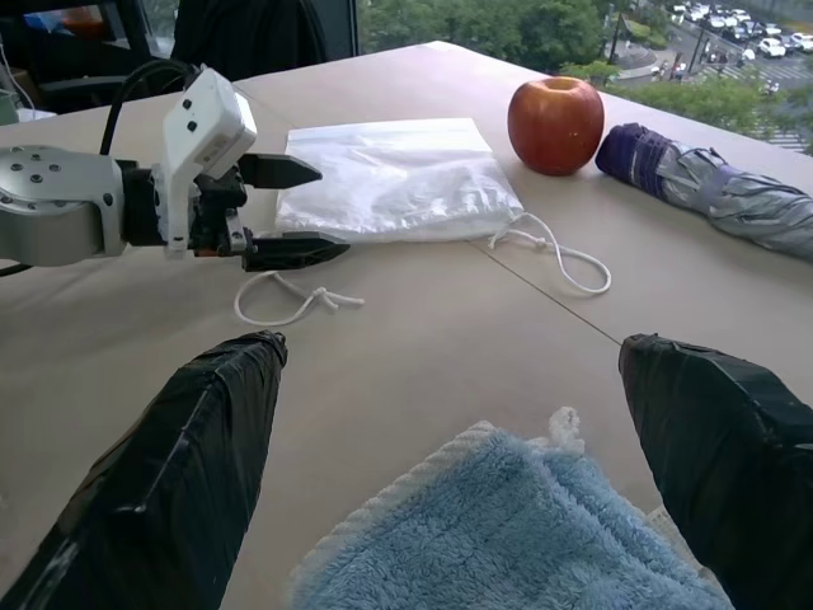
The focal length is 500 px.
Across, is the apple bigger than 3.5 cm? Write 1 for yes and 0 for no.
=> 1
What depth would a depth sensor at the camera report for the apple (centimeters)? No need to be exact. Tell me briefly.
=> It's 43 cm away.
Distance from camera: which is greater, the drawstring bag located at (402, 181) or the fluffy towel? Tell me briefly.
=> It would be the drawstring bag.
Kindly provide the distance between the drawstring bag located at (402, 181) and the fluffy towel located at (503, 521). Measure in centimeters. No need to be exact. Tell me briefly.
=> 34 cm or so.
